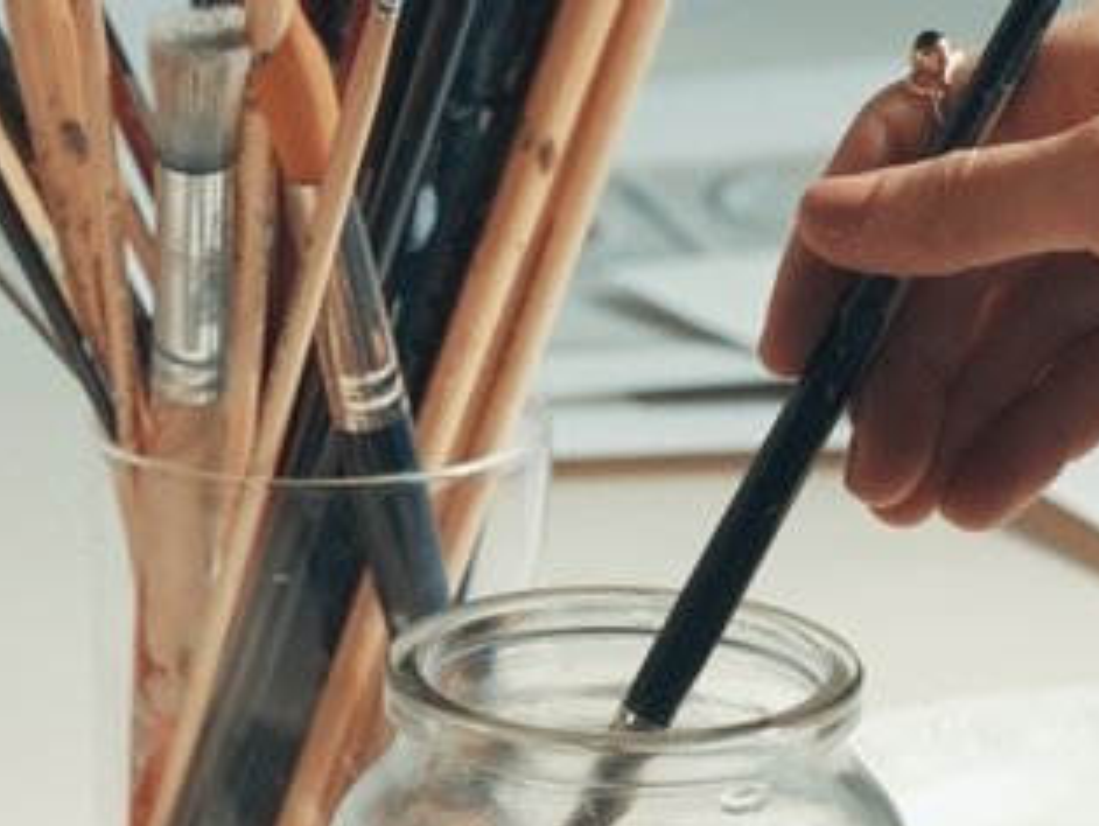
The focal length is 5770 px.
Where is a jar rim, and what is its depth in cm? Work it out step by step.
Pixel: (642, 624)
Endpoints: (390, 652), (859, 684)
Apparent span = √((859 − 390)² + (684 − 652)²) = 470 px
True span ≈ 7.0 cm
Depth = focal length × true span / apparent span = 5770 × 7.0 / 470 = 85.9 cm
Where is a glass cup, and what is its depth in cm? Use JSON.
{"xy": [260, 715], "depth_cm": 96.3}
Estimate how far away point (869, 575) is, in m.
1.227
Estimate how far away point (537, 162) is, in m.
0.946
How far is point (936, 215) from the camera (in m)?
0.876
